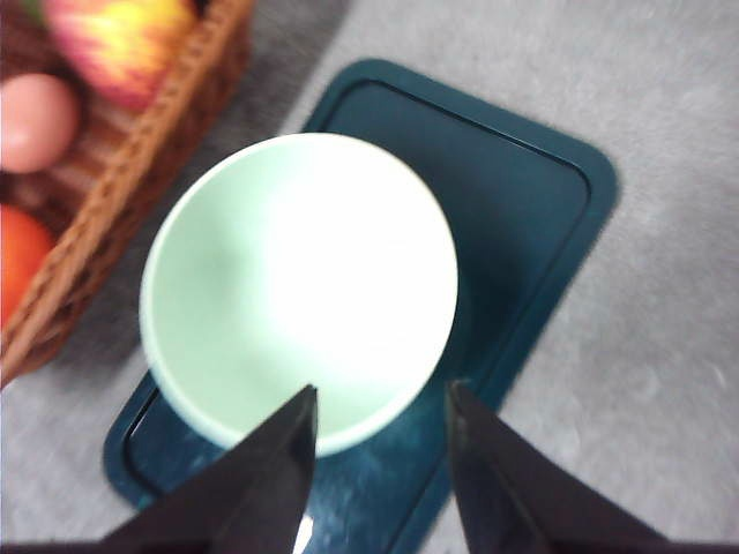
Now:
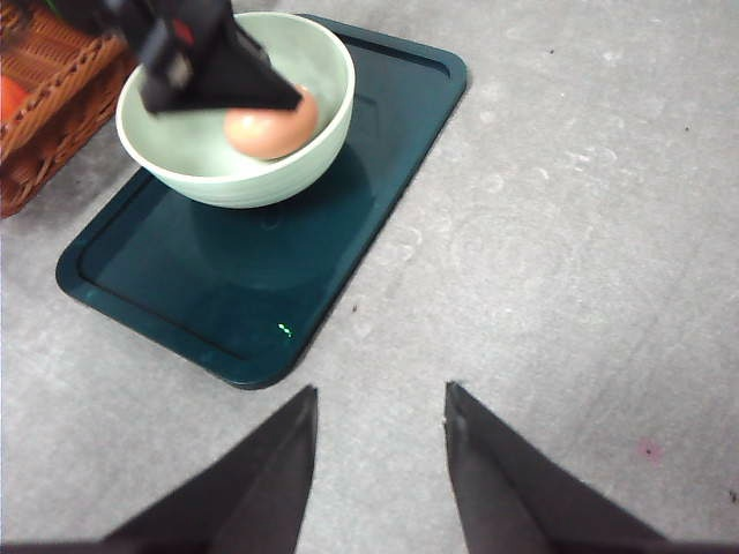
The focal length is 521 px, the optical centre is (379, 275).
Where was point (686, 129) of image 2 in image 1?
out of view
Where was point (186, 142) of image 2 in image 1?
[233, 314]
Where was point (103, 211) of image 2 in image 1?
[146, 376]
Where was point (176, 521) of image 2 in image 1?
on the gripper
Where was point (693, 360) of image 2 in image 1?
out of view
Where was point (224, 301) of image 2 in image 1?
hidden
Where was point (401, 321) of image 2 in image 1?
out of view
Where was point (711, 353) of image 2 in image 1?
out of view
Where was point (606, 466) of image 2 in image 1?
out of view
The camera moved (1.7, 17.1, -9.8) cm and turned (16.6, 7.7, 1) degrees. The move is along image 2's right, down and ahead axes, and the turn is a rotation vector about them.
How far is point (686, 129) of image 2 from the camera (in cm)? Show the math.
Same point in image 1: out of view, so can't triangulate
Estimated depth ~ 33.1 cm
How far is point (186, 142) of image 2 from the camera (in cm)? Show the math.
Same point in image 1: (233, 314)
Lens distortion: small
Without the rotation = (233, 314) rotated by (-16.6, -7.7, -1) degrees = (142, 484)
Disparity in y = 484 - 142 = 342 px
Pixels from centre = 484 - 275 = 209 px
Depth = (focal length * move down - pixels from centre * move ahead) / disparity = (521 * 17.1 - 209 * (-9.8)) / 342 = (8909.1 - (-2048.2)) / 342 = 10957.3 / 342 = 32.0 cm
